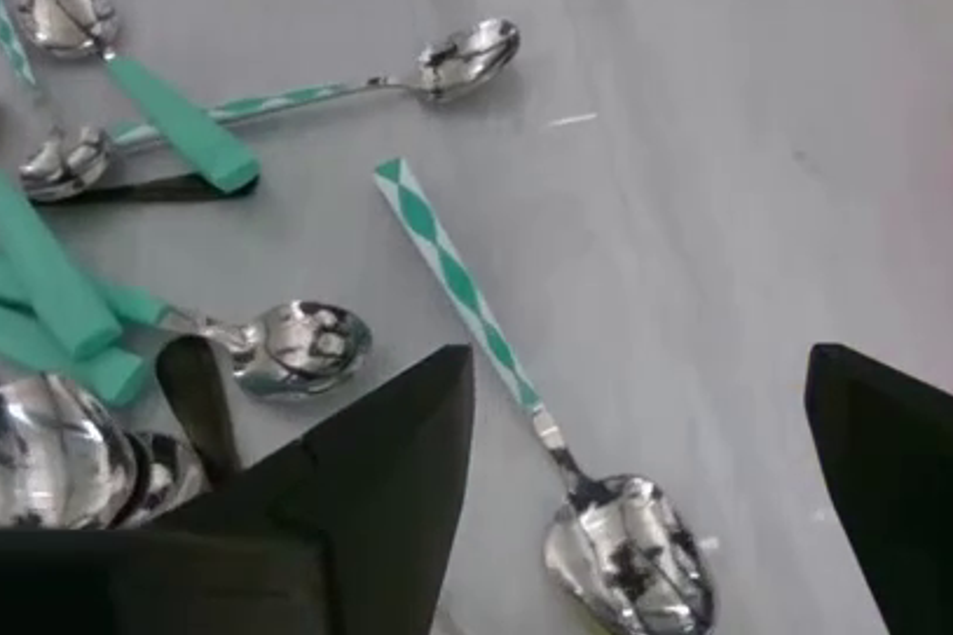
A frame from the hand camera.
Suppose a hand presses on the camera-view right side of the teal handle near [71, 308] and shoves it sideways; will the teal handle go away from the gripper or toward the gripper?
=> away from the gripper
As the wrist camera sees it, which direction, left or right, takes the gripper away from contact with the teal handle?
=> right
